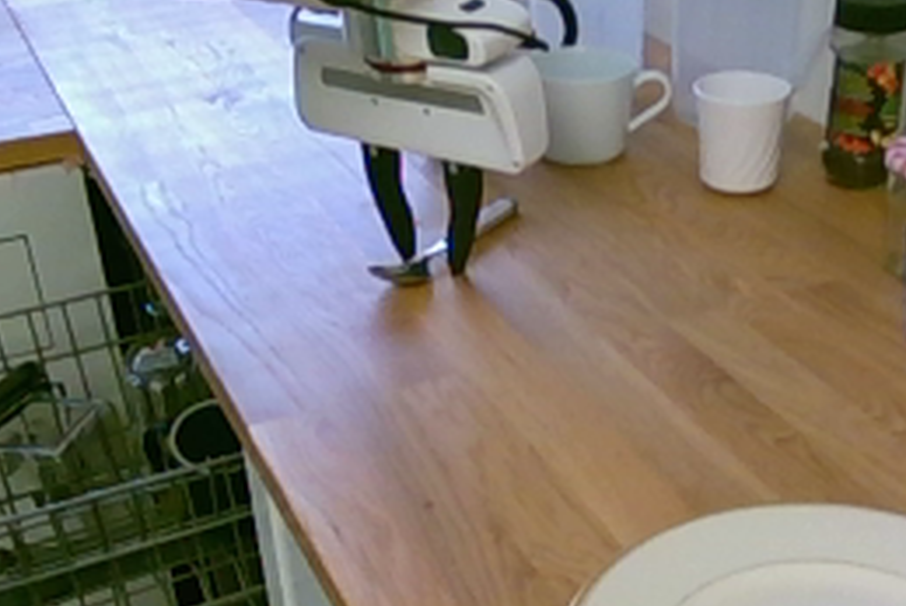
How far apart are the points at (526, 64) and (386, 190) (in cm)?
16.3
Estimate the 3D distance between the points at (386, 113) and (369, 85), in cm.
2.3
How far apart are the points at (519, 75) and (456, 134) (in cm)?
6.5
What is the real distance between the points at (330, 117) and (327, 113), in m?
0.004
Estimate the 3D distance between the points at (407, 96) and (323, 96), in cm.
7.8
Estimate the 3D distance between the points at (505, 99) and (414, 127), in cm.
9.2
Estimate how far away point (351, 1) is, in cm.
80.5
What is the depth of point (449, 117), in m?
0.927
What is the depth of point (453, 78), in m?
0.894
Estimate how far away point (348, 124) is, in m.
0.980
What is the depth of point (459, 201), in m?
0.973
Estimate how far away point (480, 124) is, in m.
0.915
